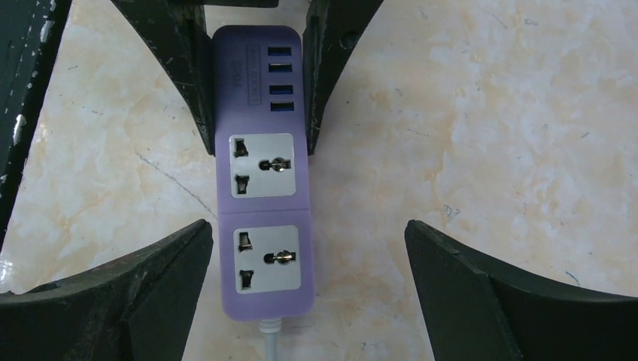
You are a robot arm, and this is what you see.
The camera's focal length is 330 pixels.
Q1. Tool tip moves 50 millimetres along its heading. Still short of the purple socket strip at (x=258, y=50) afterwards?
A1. yes

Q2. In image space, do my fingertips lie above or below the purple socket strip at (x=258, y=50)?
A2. In the 2D image, the fingertips are below the purple socket strip at (x=258, y=50).

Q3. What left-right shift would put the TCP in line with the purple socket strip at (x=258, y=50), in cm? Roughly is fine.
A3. 3 centimetres left or so.

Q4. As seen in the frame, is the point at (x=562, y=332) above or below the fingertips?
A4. The point at (x=562, y=332) appears below the fingertips in the frame.

